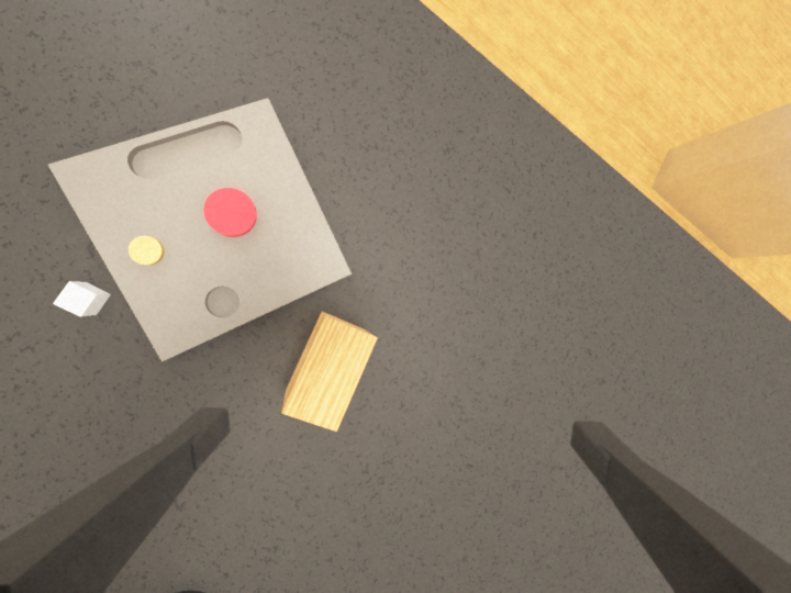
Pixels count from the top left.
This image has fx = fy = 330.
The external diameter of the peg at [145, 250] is 0.028 m.
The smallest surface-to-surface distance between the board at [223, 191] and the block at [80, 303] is 0.013 m.
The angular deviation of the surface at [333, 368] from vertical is 90 deg.
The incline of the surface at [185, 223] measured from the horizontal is 0 deg.
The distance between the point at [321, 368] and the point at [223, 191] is 0.206 m.
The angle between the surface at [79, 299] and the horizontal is 0 deg.
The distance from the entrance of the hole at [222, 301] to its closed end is 0.008 m.
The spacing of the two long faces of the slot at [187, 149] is 0.033 m.
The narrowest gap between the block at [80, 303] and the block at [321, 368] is 0.196 m.
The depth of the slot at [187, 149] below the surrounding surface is 0.010 m.
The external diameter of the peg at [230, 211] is 0.049 m.
